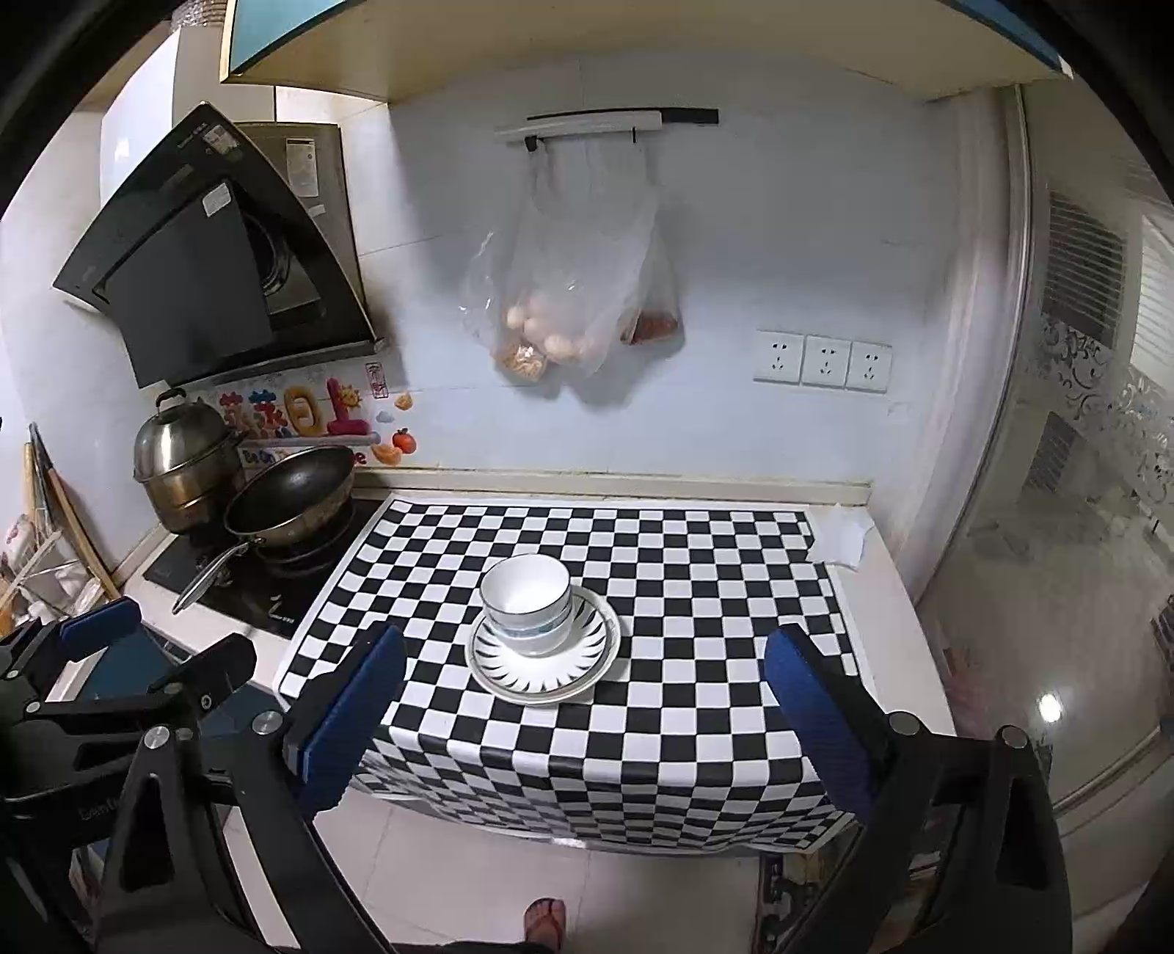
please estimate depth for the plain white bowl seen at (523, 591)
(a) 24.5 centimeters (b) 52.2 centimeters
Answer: (b)
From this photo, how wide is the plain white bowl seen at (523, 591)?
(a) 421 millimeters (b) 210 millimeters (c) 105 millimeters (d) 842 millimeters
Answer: (c)
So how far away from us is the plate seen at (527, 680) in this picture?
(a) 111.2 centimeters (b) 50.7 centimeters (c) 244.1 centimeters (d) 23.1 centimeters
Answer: (b)
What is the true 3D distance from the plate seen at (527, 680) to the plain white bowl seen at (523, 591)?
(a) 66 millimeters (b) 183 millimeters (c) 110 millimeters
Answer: (c)
